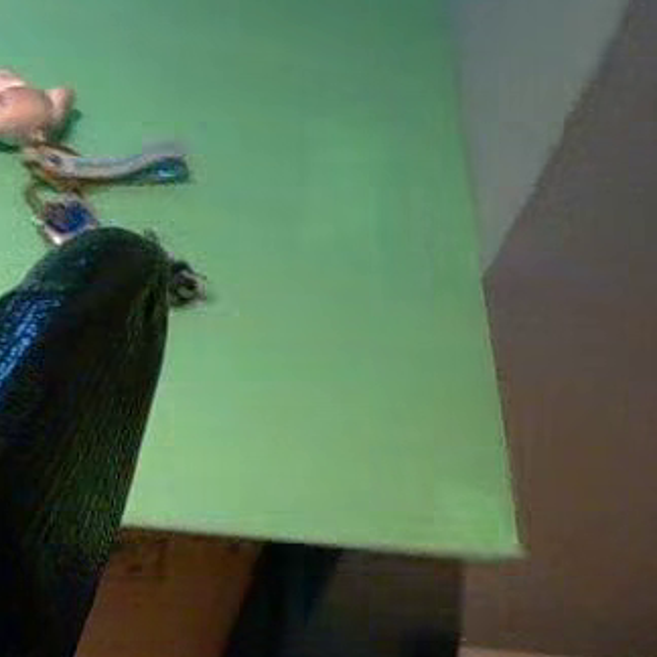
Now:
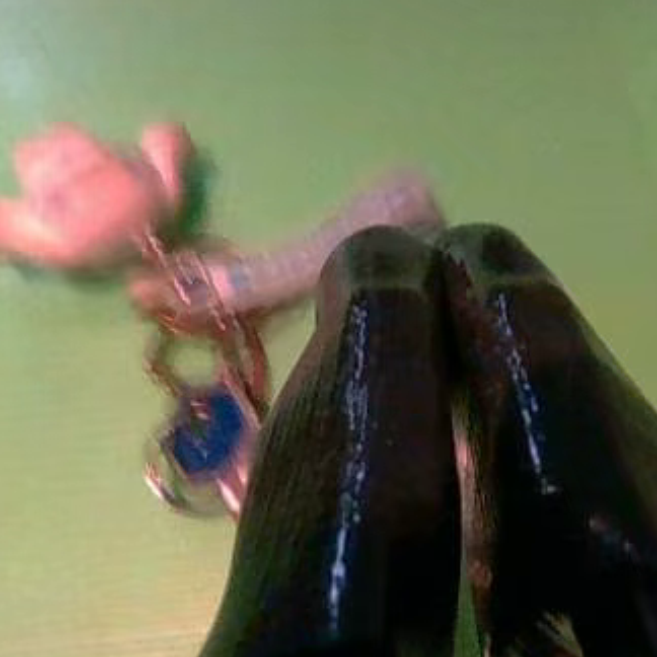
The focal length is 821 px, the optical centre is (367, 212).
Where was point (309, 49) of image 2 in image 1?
[150, 74]
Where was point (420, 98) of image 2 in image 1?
[200, 117]
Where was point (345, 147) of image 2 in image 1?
[153, 127]
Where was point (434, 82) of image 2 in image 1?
[211, 112]
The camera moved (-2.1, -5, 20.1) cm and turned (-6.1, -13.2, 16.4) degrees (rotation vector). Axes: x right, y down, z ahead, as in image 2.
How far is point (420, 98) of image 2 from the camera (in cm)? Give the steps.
Same point in image 1: (200, 117)
Lens distortion: small
With the camera's turn undone = (200, 117) rotated by (6.1, 13.2, -16.4) degrees = (356, 55)
Disparity in x = 356 - 420 = -64 px
Pixels from centre = 356 - 367 = -11 px
Depth = (focal length × move right - pixels from centre × move ahead) / disparity = (821 × (-2.1) - (-11) × 20.1) / (-64) = (-1724.1 - (-221.1)) / (-64) = -1503 / (-64) = 23.5 cm
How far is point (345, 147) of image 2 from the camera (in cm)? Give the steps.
Same point in image 1: (153, 127)
Lens distortion: small
With the camera's turn undone = (153, 127) rotated by (6.1, 13.2, -16.4) degrees = (316, 79)
Disparity in y = 79 - 147 = -68 px
Pixels from centre = 79 - 212 = -133 px
Depth = (focal length × move down - pixels from centre × move ahead) / disparity = (821 × (-5) - (-133) × 20.1) / (-68) = (-4105 - (-2673.3)) / (-68) = -1431.7 / (-68) = 21.1 cm
